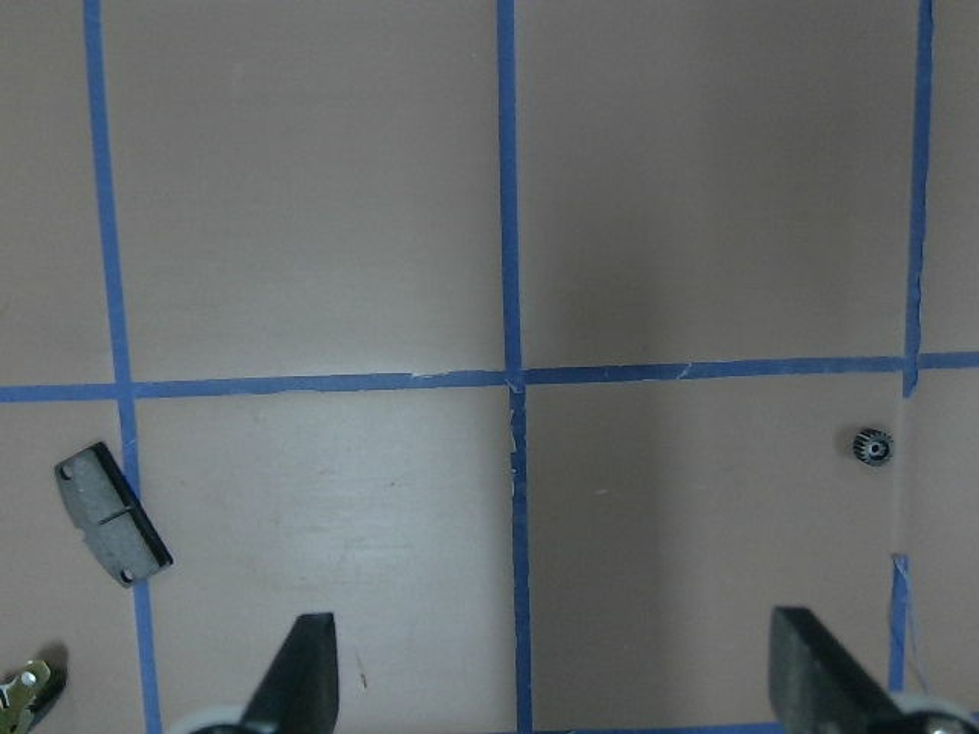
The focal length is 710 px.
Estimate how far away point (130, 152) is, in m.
0.415
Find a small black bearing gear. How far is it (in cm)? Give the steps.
Pixel: (872, 444)
Edge pixels: (852, 447), (892, 447)
Apparent size = 892 - 852 = 40 px
Physical size ≈ 2.4 cm
Distance = focal length × physical size / apparent size = 710 × 2.4 / 40 = 42.6 cm
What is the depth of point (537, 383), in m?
0.432
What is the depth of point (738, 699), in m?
0.458
